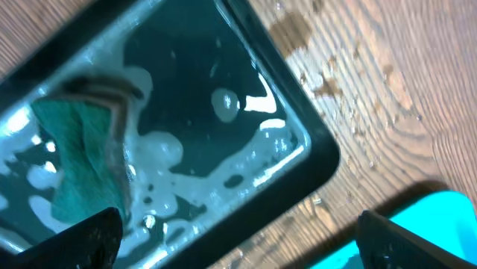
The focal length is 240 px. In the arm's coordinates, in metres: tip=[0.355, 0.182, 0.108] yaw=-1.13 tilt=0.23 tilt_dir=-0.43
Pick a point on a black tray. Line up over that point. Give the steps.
Black tray: at (223, 112)
Spot straight below the gripper: (215, 135)
Gap right in the image ≈ 0.007 m
Gap up in the image ≈ 0.019 m
Image right, in the arm's axes = (cos(yaw), sin(yaw)) = (cos(-1.13), sin(-1.13)) = (0.427, -0.904)
Image up, in the arm's axes = (-sin(yaw), cos(yaw)) = (0.904, 0.427)
Move = gap right × image right + gap up × image up = 0.007 × (0.427, -0.904) + 0.019 × (0.904, 0.427) = (0.020, 0.002) m
Target = tip + move = (0.355, 0.182) + (0.020, 0.002) = (0.375, 0.184) m
Distance to move = √(0.020² + 0.002²) = 0.02010 m
Lined up already (within 0.02 m)? 0.02010 ≥ 0.02, so no
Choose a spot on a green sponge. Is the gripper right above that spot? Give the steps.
Green sponge: at (82, 161)
Spot straight below the gripper: (215, 135)
Gap right in the image ≈ -0.097 m
Gap up in the image ≈ -0.011 m
Image right, in the arm's axes = (cos(yaw), sin(yaw)) = (cos(-1.13), sin(-1.13)) = (0.427, -0.904)
Image up, in the arm's axes = (-sin(yaw), cos(yaw)) = (0.904, 0.427)
Move = gap right × image right + gap up × image up = -0.097 × (0.427, -0.904) + (-0.011) × (0.904, 0.427) = (-0.051, 0.083) m
Target = tip + move = (0.355, 0.182) + (-0.051, 0.083) = (0.304, 0.265) m
Distance to move = √((-0.051)² + 0.083²) = 0.097 m
Lined up (within 0.02 m)? 0.097 ≥ 0.02, so no
